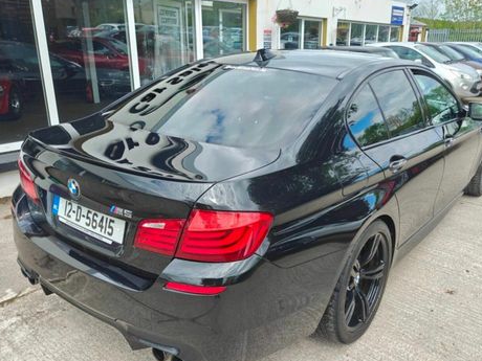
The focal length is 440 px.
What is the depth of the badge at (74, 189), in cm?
182.5
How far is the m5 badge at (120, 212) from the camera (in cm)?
168.1
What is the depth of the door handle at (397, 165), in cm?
236.6
